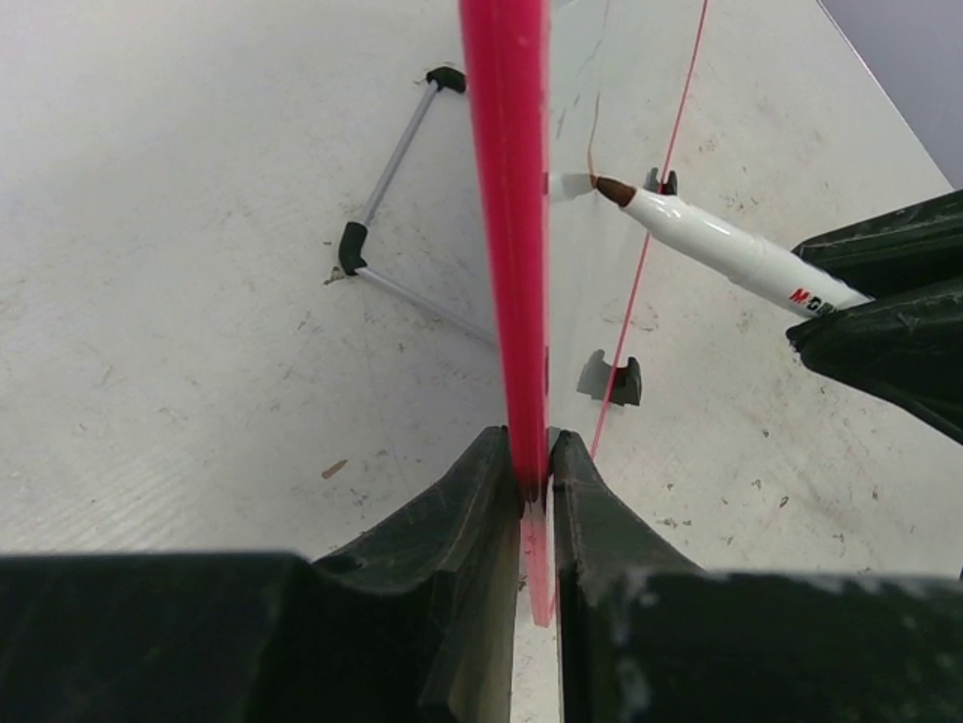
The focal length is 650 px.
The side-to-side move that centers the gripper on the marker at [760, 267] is 4.2cm right.
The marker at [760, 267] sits 11.9cm from the camera.
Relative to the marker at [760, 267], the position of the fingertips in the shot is lower.
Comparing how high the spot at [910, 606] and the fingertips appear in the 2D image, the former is lower.
